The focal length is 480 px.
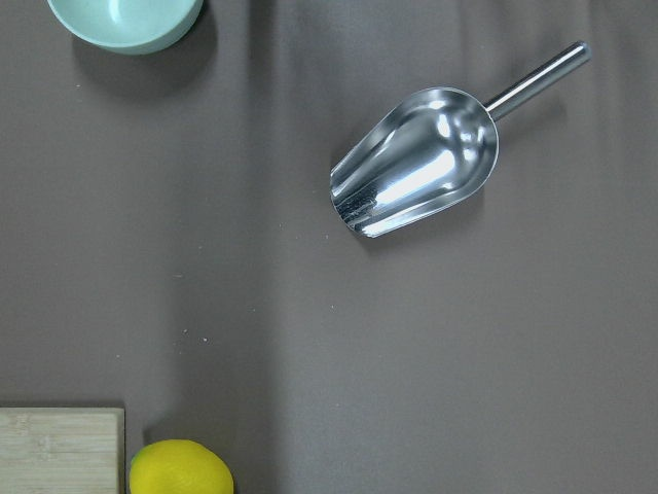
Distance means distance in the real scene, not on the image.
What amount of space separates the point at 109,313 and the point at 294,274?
17.1 cm

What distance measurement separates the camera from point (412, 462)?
42.0 centimetres

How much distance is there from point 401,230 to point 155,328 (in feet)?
0.78

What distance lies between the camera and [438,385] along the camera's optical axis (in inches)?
16.65

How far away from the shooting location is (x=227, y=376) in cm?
42.6

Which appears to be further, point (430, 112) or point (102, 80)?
point (102, 80)

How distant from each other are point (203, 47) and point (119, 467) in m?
0.38

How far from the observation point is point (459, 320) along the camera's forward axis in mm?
426

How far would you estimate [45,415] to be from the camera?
0.41m

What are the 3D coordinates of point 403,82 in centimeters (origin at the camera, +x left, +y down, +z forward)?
(-6.7, -15.0, 43.8)

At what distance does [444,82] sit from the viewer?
0.44 metres

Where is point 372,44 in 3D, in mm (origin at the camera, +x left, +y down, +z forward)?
(-39, -186, 440)

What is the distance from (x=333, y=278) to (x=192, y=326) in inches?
5.28

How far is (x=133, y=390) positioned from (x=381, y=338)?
8.97 inches

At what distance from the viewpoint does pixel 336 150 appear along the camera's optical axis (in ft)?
1.43

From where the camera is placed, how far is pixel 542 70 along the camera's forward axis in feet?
1.29

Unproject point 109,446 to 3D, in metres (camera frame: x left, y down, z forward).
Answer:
(0.191, 0.174, 0.411)

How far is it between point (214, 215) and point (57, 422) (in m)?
0.23

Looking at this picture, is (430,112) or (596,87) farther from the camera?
(596,87)

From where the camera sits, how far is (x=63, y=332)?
1.409 feet
